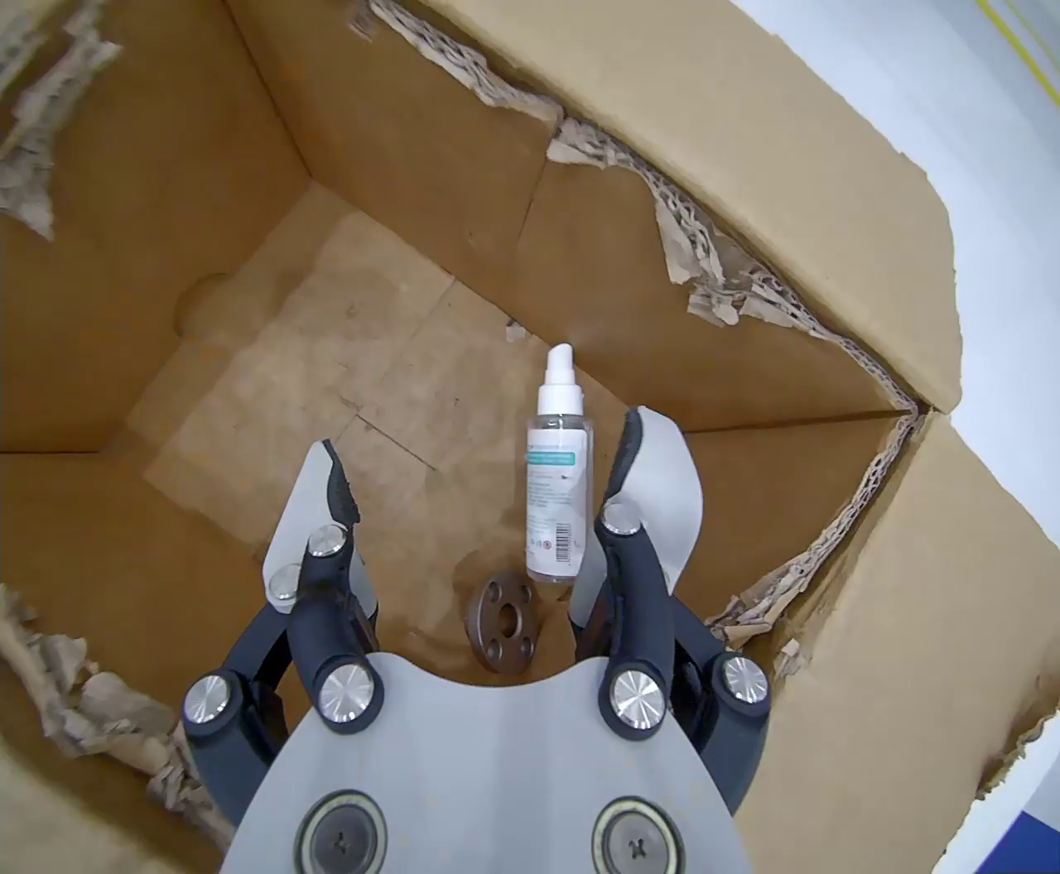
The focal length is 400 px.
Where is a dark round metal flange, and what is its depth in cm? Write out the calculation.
Pixel: (501, 620)
Opposite edges: (493, 672), (512, 571)
Size in the image = sqrt((512 - 493)**2 + (672 - 571)**2) = 103 px
Real size ~ 5.7 cm
Depth = focal length * real size / size in the image = 400 * 5.7 / 103 = 22.1 cm
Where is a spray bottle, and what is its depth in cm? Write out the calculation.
Pixel: (558, 497)
Opposite edges: (526, 463), (592, 463)
Size in the image = 592 - 526 = 66 px
Real size ~ 3.8 cm
Depth = focal length * real size / size in the image = 400 * 3.8 / 66 = 23.0 cm
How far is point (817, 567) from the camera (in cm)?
12.2
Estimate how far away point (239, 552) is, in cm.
23.6
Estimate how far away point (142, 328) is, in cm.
21.8
